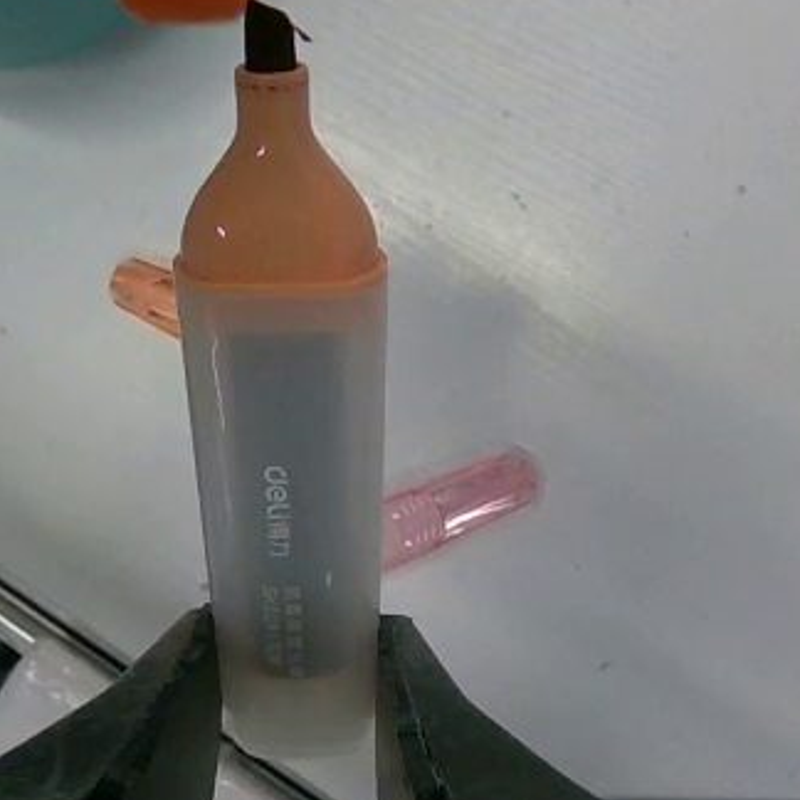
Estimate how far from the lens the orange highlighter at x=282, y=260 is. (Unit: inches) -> 3.9 inches
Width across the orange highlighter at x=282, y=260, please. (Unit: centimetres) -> 2.3 centimetres
